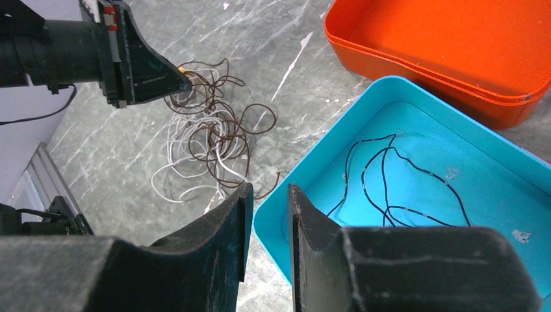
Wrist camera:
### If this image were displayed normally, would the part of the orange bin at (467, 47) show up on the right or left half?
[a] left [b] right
b

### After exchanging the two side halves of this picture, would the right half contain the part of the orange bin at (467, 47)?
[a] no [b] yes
a

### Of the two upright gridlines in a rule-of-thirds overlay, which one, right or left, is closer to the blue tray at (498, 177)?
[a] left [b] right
b

